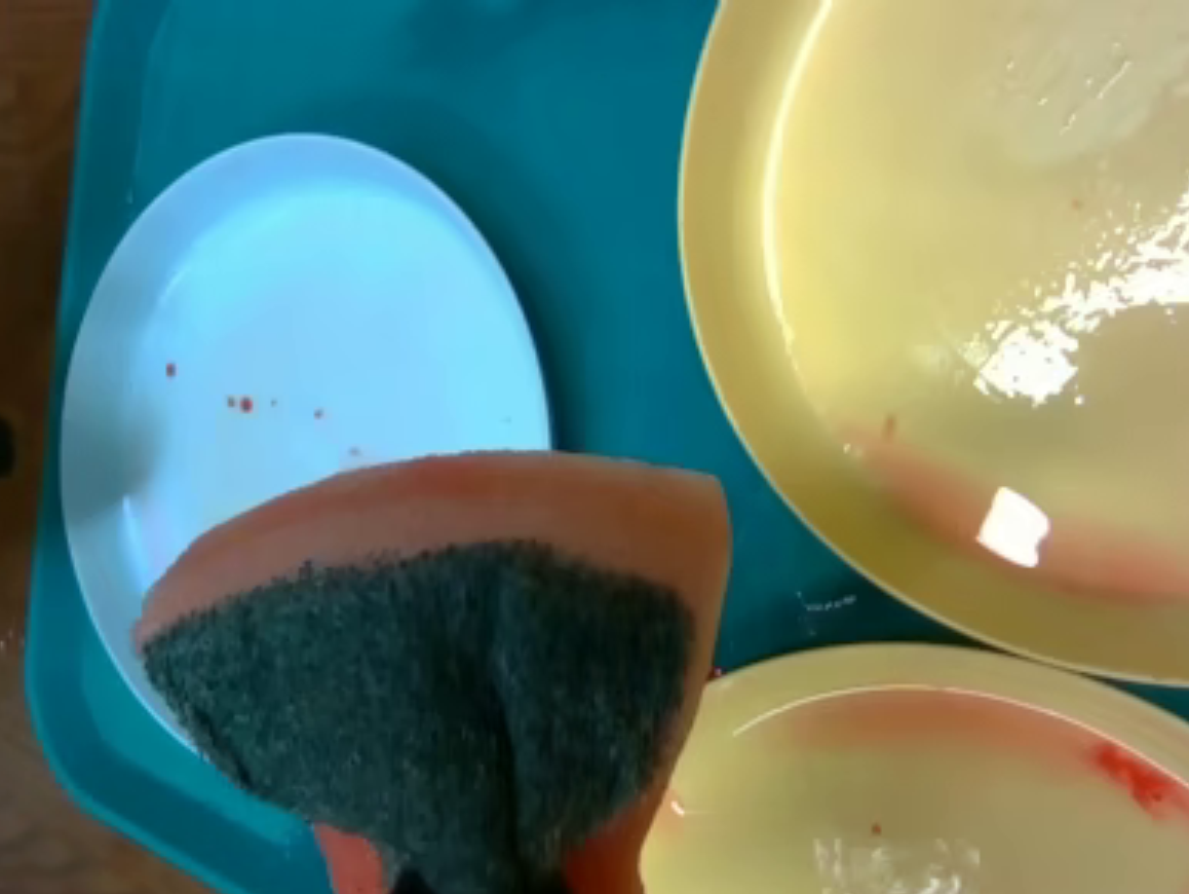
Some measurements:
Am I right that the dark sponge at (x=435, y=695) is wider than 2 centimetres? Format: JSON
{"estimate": true}
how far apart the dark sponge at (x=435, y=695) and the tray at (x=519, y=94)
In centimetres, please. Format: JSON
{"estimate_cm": 22.4}
